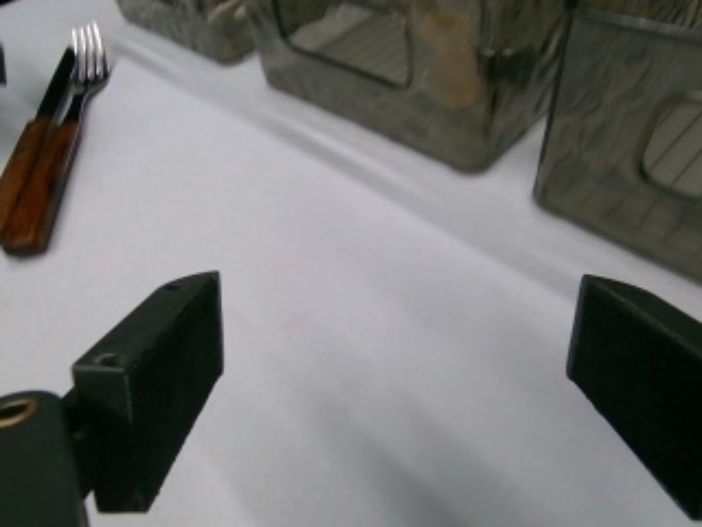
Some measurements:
[request] Can you tell how far pixel (141, 260) is from the camera (cm)? Reply in plain English.
[reply] 20.2 centimetres, roughly.
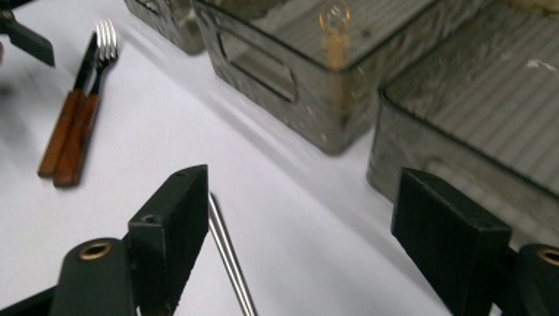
[request] Can you tell how far pixel (501, 34) is from the camera (cm)? Reply in plain English.
[reply] 23.8 centimetres, roughly.
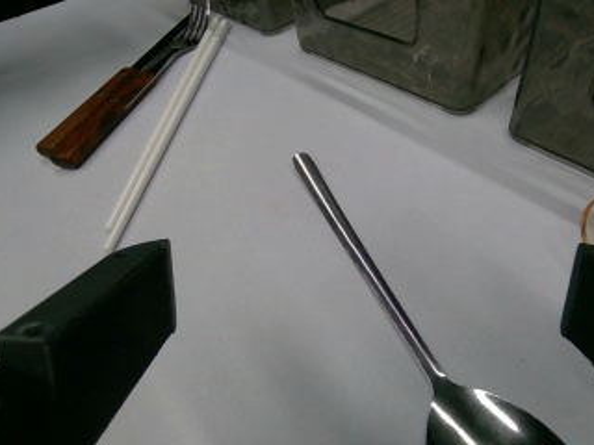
[request] Can you tell how far pixel (273, 56) is from the camera (cm)? Reply in plain English.
[reply] 30.3 centimetres, roughly.
